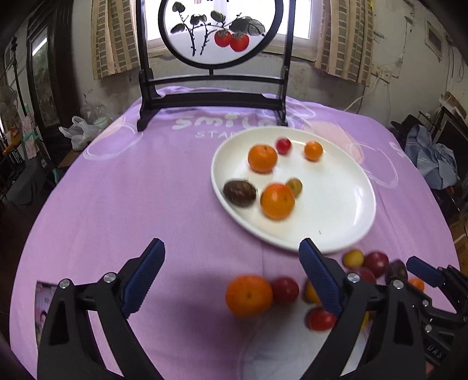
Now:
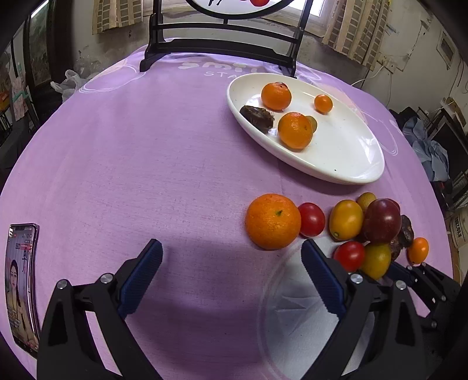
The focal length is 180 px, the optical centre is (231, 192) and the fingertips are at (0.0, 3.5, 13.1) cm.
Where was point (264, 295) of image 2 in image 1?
[243, 349]
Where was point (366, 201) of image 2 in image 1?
[350, 260]
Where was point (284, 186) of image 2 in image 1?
[265, 259]
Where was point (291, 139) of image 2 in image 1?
[272, 212]
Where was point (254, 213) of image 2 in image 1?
[230, 295]
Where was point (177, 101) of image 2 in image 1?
[171, 174]
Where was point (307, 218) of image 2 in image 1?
[280, 292]
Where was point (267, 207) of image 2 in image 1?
[240, 290]
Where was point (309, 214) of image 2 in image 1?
[282, 288]
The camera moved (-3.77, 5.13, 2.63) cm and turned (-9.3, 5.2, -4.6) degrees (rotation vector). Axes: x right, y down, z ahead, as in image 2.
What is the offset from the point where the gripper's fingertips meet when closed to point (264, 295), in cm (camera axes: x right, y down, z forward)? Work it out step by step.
Match in image 1: (243, 349)
Lens distortion: too large to triangulate
Depth: about 12.1 cm
Right of the camera: about 2.5 cm
Down from the camera: about 7.9 cm
From the fingertips = (right, down, depth) - fingertips = (2.5, 7.9, 12.1) - (0.0, 3.5, 13.1) = (2.5, 4.4, -1.0) cm
Would the fingertips close on that exact spot? no
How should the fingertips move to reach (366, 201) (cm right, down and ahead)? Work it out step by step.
Match in image 1: (350, 260)
Lens distortion: too large to triangulate
Depth: about 16.8 cm
Right of the camera: about 15.9 cm
Down from the camera: about 1.0 cm
From the fingertips = (right, down, depth) - fingertips = (15.9, 1.0, 16.8) - (0.0, 3.5, 13.1) = (15.9, -2.5, 3.7) cm
Would the fingertips close on that exact spot? no
